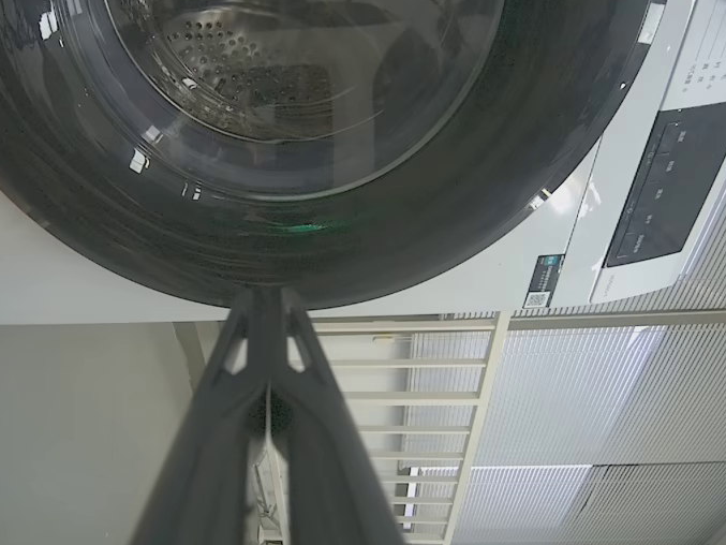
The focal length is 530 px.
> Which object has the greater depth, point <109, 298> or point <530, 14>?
Point <109, 298> is more distant.
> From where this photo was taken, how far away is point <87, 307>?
Close to 18.2 inches.
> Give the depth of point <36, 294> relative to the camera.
Roughly 17.5 inches from the viewpoint.
